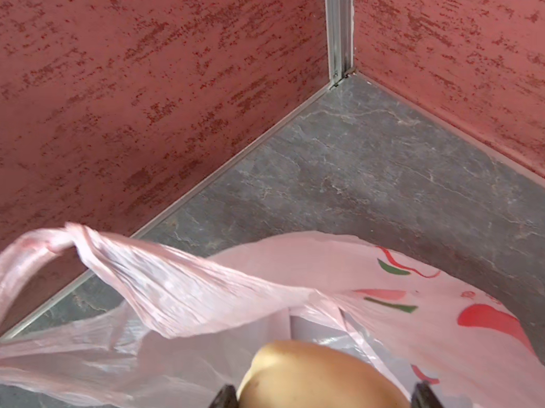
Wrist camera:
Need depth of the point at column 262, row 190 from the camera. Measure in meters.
0.544 m
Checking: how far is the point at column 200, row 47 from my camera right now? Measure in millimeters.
499 mm
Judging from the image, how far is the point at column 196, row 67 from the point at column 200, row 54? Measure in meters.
0.018 m
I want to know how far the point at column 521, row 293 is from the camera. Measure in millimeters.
389 mm
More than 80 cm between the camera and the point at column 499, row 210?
No
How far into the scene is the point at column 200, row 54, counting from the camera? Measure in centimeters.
50.4 cm
